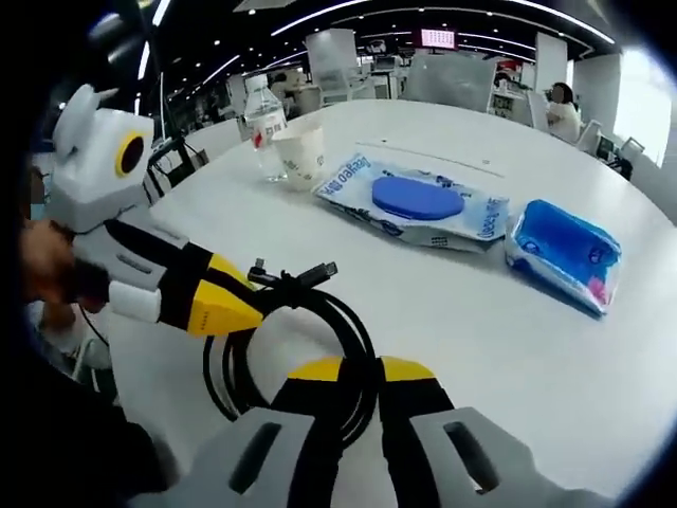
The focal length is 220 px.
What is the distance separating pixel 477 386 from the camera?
0.12 m

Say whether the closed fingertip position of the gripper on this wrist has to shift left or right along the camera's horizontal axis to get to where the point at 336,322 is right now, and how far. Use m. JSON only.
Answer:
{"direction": "left", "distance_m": 0.024}

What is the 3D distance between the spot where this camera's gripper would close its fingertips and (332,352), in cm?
3.8

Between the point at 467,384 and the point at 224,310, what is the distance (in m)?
0.16

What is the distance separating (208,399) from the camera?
122 mm

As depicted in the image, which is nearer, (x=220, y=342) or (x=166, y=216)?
(x=220, y=342)

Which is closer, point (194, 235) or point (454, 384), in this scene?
point (454, 384)

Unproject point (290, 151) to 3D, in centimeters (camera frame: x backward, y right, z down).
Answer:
(-29.0, -9.6, -15.6)

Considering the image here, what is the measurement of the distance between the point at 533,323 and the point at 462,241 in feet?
0.34

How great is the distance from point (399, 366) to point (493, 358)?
8.6 centimetres

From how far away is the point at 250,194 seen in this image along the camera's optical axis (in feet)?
1.24

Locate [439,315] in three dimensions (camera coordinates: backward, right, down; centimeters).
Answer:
(-16.3, 6.5, 4.4)

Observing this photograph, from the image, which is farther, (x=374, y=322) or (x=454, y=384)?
(x=374, y=322)

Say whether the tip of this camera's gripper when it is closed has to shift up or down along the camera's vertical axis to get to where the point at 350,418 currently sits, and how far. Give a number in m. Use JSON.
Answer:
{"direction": "down", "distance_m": 0.035}

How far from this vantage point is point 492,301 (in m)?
0.16

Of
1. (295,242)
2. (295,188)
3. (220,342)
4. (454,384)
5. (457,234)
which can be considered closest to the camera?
(454,384)

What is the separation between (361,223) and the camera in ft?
0.85

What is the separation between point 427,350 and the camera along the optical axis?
144 mm

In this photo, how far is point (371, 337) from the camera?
0.16 metres

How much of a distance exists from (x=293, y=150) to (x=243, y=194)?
0.529 feet

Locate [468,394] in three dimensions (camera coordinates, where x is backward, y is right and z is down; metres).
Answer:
(-0.116, 0.074, 0.089)

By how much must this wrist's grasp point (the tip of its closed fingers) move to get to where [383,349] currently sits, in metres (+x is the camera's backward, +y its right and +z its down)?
(-0.022, 0.008, 0.009)

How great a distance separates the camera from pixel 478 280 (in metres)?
0.18

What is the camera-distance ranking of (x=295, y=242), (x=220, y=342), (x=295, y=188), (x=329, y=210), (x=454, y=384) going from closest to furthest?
(x=454, y=384)
(x=220, y=342)
(x=295, y=242)
(x=329, y=210)
(x=295, y=188)

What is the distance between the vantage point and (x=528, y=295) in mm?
158

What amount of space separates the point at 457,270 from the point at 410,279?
46 millimetres

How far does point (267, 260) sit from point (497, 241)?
0.25 metres
